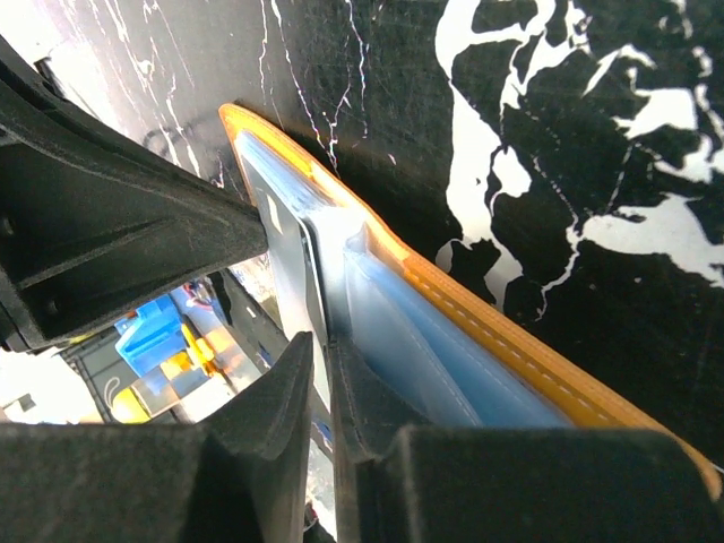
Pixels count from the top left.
Operator: What distance separates pixel (699, 250) from the camera?
Robot: Approx. 6.5 centimeters.
Operator: Please estimate how far pixel (699, 250) lies from pixel (540, 184).
Robot: Approx. 2.3 centimeters.
Operator: I'd like the distance from the camera to pixel (186, 516).
Robot: Approx. 4.0 centimeters.
